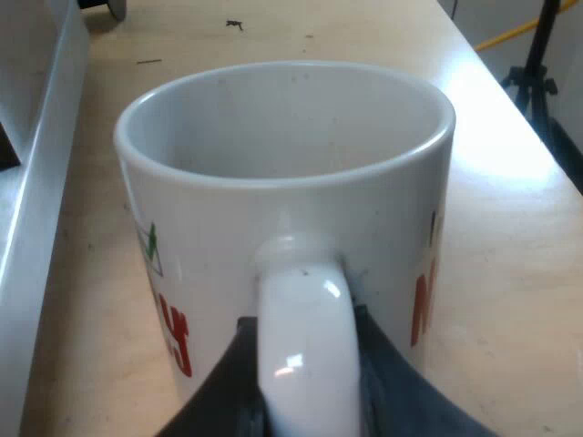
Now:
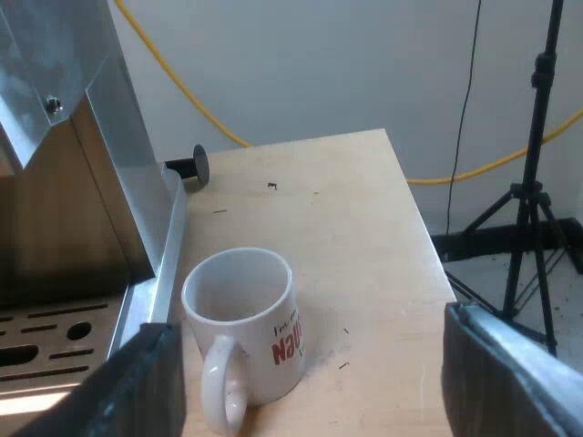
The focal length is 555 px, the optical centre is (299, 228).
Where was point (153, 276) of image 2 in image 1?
[15, 163]
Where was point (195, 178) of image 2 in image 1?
[103, 9]
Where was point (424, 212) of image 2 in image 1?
hidden
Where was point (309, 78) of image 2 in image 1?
out of view
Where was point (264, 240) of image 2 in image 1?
hidden
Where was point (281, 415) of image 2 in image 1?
out of view
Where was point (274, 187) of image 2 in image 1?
[238, 26]
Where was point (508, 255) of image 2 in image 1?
hidden
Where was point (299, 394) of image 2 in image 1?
hidden
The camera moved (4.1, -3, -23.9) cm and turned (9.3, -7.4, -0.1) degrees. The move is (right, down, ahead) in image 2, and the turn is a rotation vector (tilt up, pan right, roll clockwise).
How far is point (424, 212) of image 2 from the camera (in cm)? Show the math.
Same point in image 1: hidden, so can't triangulate
Estimated depth ≈ 150.5 cm
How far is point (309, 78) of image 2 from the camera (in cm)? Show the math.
Same point in image 1: out of view, so can't triangulate
Estimated depth ≈ 123.6 cm
